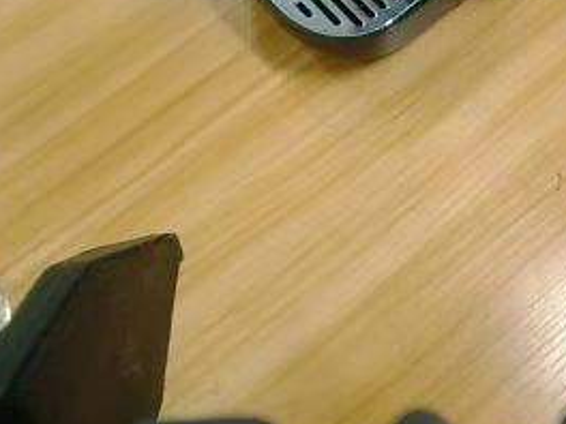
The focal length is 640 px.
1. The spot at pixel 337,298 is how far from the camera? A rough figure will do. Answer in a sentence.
The spot at pixel 337,298 is at a depth of 24 cm.
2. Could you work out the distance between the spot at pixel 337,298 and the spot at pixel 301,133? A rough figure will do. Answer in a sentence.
The estimated distance from the spot at pixel 301,133 to the spot at pixel 337,298 is 7 cm.
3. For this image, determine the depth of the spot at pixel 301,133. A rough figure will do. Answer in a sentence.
In this image, the depth of the spot at pixel 301,133 is roughly 26 cm.
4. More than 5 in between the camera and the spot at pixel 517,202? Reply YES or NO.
YES
